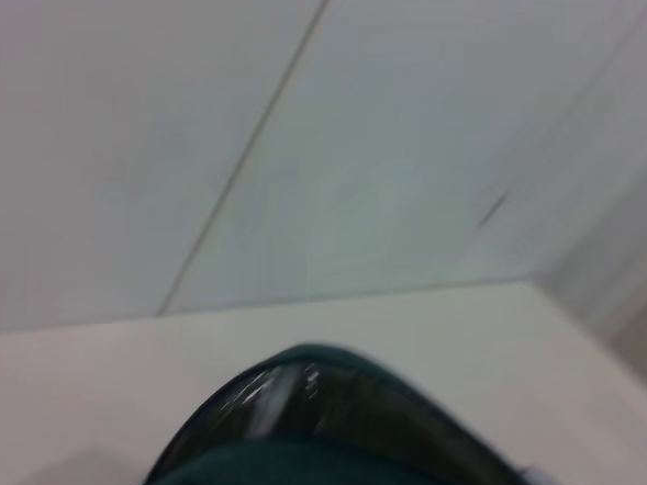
- How far is point (572, 297) from point (504, 223) in centimetres?
= 46.1
- How distant is point (415, 52) from point (377, 329) in centimetres?
= 31.0
- What's the distance to point (162, 55) from the camera position in centimetres?
= 35.8
- What is the distance between the camera and point (377, 329) in centimetres?
= 68.7
